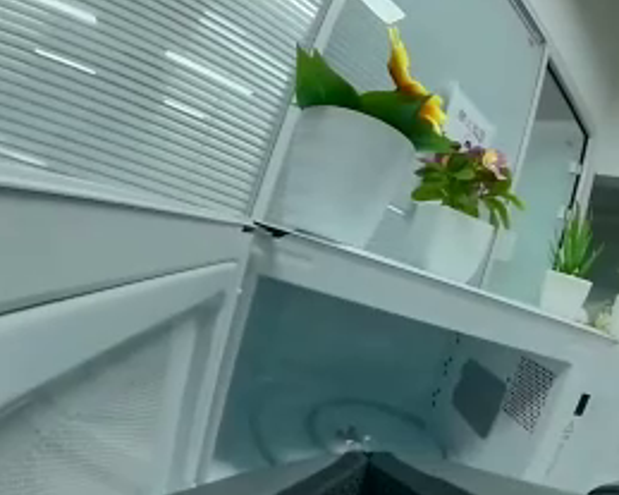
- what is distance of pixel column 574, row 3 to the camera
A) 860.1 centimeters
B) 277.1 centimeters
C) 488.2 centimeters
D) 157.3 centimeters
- D
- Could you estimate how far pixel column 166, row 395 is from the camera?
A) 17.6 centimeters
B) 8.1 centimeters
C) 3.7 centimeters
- A
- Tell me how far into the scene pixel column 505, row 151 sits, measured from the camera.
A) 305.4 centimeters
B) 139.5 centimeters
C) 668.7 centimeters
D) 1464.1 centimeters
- B
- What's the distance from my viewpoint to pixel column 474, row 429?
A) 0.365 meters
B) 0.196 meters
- A
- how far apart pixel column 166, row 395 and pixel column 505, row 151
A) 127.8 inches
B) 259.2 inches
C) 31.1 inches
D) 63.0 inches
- D
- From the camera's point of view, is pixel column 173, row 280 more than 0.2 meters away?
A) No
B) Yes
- A
